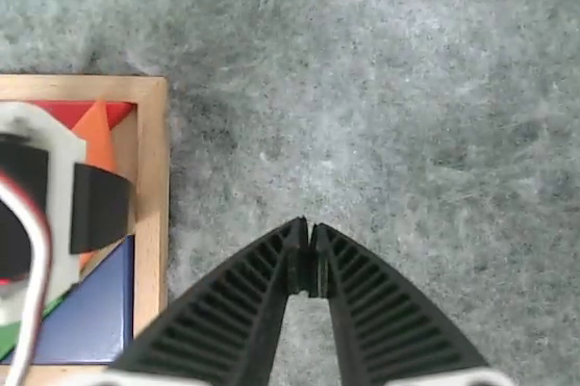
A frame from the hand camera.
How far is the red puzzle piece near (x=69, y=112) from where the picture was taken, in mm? 182 millimetres
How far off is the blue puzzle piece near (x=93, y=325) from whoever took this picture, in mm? 181 millimetres
